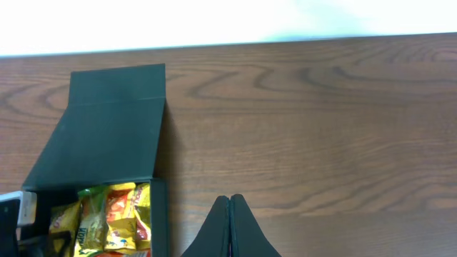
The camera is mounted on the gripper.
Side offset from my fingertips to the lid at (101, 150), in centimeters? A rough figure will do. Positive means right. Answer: -21
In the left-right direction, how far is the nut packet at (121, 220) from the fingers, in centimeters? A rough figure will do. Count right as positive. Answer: -17
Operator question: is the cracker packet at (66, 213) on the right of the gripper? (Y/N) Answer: N
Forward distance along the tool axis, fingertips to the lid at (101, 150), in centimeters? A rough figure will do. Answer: 26
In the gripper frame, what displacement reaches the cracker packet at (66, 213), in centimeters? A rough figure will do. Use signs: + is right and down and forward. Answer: -26, 21, 20
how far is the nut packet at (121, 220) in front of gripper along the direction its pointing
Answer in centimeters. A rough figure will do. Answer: 20
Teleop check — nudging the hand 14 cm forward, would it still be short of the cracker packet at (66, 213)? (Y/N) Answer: Y
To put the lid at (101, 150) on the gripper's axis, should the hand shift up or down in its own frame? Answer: down
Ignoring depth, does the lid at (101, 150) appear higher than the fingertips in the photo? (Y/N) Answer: Y
